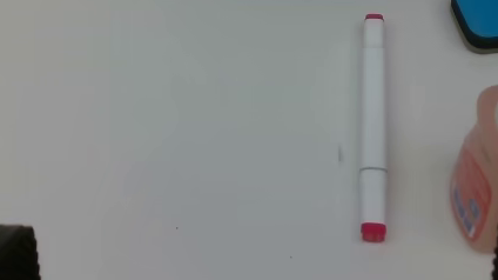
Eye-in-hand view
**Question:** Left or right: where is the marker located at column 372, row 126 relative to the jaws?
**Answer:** Right

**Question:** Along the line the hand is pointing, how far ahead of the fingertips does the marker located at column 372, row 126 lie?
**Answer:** Approx. 0.260 meters

